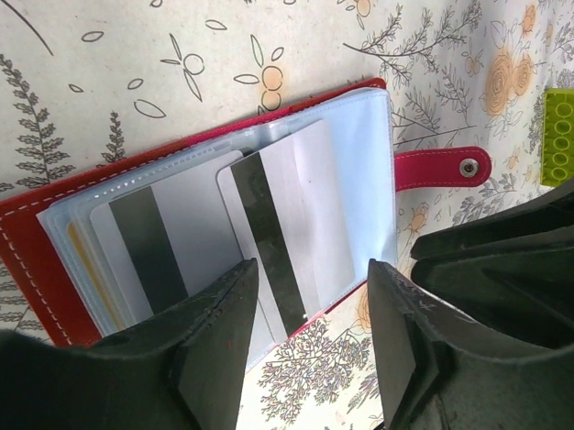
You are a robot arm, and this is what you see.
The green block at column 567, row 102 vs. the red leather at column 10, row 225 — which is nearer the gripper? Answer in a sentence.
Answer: Between the red leather at column 10, row 225 and the green block at column 567, row 102, the end-of-arm tool is nearest to the red leather.
